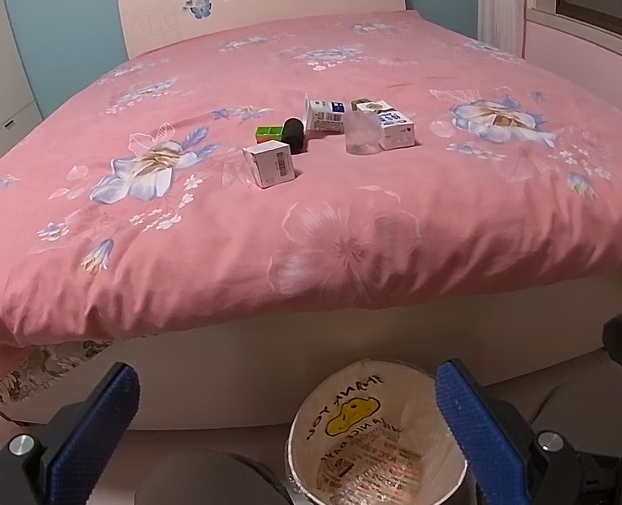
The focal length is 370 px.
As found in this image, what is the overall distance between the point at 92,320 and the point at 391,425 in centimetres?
53.6

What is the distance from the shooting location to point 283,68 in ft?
3.198

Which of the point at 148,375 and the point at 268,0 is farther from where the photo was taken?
the point at 268,0

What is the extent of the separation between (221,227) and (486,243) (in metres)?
0.280

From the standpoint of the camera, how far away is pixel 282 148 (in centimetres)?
41.8

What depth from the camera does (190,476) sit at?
275 mm

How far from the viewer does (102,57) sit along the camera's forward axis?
196.0 centimetres

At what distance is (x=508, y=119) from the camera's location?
1.855 ft

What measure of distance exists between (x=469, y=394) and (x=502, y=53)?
4.514 ft

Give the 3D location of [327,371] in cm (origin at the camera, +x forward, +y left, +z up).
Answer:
(58.8, -2.8, -19.5)

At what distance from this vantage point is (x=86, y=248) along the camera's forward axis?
389 mm

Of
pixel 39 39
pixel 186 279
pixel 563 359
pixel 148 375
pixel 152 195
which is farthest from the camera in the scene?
pixel 39 39

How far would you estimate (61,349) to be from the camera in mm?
427

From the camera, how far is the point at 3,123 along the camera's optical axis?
1702 millimetres

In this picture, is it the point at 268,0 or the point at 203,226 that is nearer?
the point at 203,226

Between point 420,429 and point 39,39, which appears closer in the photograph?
point 420,429

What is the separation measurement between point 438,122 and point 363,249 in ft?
1.068

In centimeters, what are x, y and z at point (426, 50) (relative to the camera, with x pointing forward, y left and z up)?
(103.9, -38.3, 65.6)

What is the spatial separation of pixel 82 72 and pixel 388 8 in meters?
2.091

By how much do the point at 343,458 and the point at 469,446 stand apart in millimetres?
671

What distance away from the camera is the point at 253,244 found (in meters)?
0.362

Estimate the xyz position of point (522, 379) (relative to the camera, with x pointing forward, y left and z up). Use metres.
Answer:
(0.726, -0.496, -0.289)

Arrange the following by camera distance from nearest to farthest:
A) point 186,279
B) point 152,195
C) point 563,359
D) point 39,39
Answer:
point 186,279, point 152,195, point 563,359, point 39,39
